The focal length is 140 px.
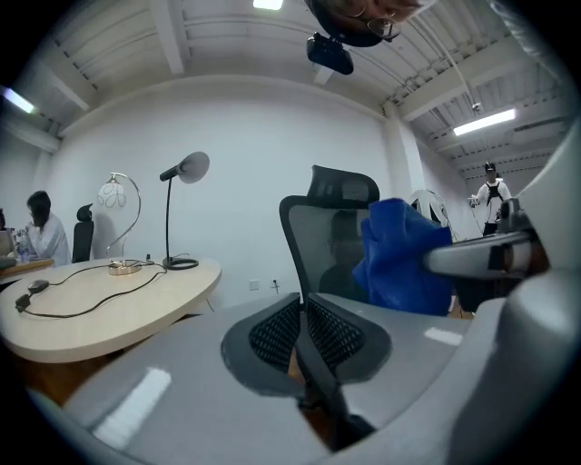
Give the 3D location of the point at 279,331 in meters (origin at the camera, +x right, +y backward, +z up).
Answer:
(-0.008, -0.079, -0.066)

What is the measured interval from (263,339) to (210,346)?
31mm

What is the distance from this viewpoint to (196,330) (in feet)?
0.18

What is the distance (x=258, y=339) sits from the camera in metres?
0.06

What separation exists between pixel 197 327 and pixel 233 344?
2.7cm

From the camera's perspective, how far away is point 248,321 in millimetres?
66

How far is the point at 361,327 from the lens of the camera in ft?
0.19

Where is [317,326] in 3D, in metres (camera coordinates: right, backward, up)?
(0.020, -0.092, -0.073)

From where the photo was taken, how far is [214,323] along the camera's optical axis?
6.2 centimetres

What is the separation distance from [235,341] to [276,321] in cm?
3.1

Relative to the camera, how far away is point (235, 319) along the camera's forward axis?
0.07 metres

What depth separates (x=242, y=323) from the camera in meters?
0.06

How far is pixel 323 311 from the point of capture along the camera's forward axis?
8.7 centimetres

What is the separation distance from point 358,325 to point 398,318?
25mm

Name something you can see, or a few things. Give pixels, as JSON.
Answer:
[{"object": "cloth", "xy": [400, 259]}]
